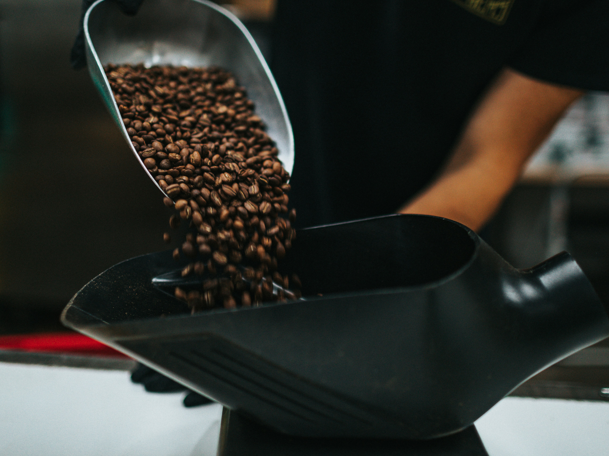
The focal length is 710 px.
The black glove located at (x=165, y=385) is at a depth of 0.54 meters.
Relative to the camera, pixel (x=305, y=43) sits at a depth of 0.78 meters.
Pixel (x=496, y=311) and the black glove located at (x=165, y=385) sit about 0.27 meters from each other.
From the lens, pixel (x=375, y=15) is about 0.74 meters away.
Pixel (x=496, y=311) sits 0.39 meters from the camera.
From the viewpoint of this photo, pixel (x=245, y=182) is 0.54 meters away.
